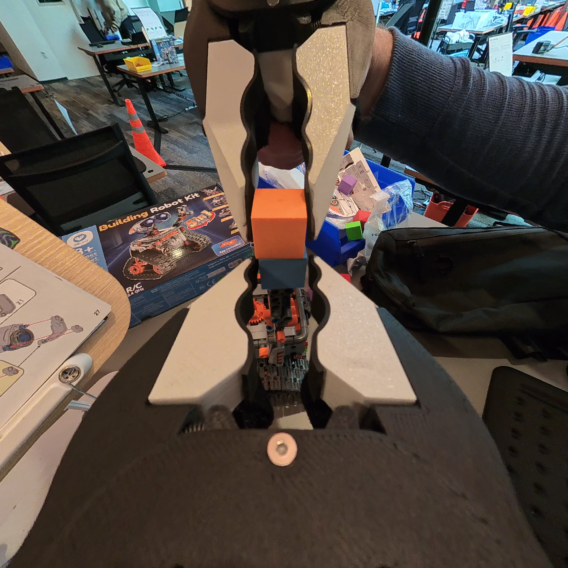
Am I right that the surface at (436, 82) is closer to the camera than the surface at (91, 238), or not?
Yes

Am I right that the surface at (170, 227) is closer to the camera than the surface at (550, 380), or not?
No

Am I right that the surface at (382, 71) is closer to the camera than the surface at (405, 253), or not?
Yes

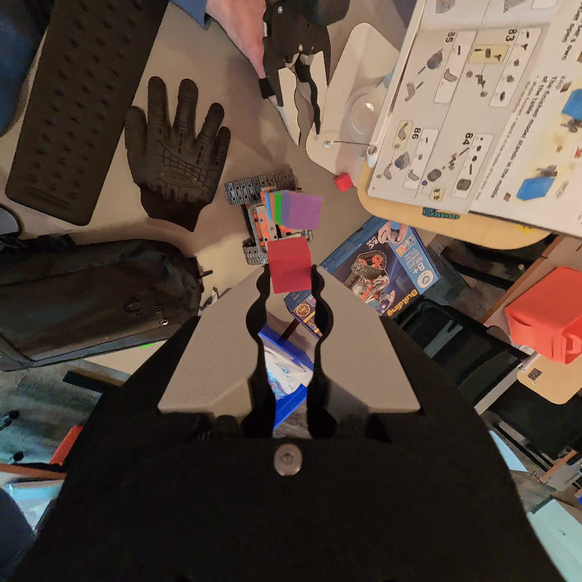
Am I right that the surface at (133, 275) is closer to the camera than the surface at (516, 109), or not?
No

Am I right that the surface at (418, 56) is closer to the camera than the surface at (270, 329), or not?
Yes

